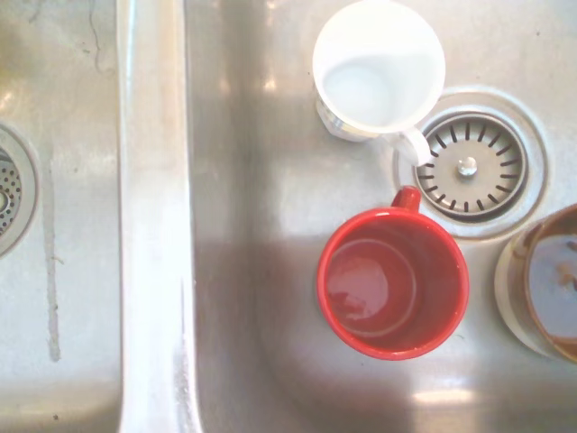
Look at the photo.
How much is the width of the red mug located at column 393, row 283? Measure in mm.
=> 92 mm
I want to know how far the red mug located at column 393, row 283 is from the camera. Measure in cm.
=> 40.6 cm
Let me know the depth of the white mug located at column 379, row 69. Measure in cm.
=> 39.9 cm
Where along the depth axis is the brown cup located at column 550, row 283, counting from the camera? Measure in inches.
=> 15.6 in
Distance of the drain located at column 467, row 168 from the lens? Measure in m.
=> 0.417 m
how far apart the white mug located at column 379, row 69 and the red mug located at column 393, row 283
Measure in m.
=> 0.160 m
